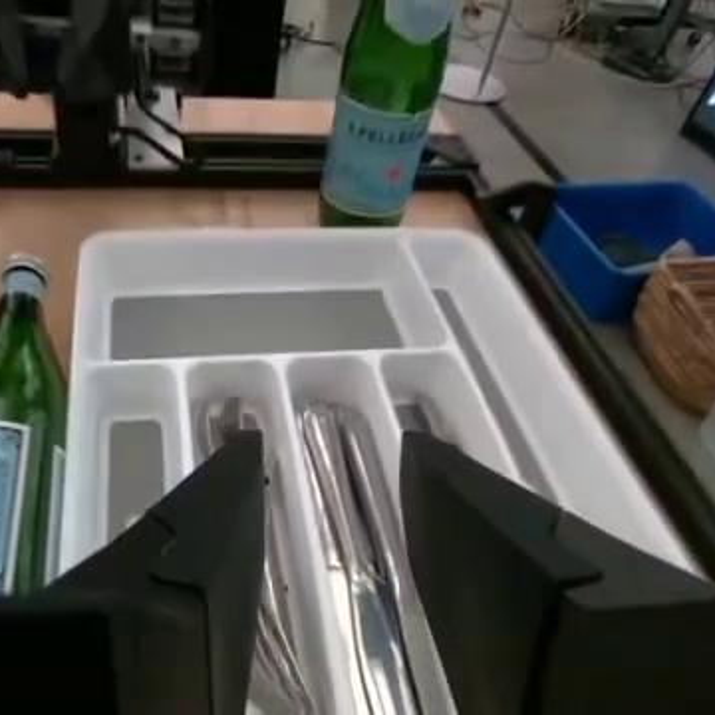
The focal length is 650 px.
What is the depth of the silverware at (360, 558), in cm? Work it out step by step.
Actual span ~ 3.6 cm
Edges: (327, 565), (393, 553)
Span in the image = sqrt((393 - 327)**2 + (565 - 553)**2) = 67 px
Depth = focal length * actual span / span in the image = 650 * 3.6 / 67 = 34.9 cm
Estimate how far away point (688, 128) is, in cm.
305.5
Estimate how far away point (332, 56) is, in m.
3.130
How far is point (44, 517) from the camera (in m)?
0.294
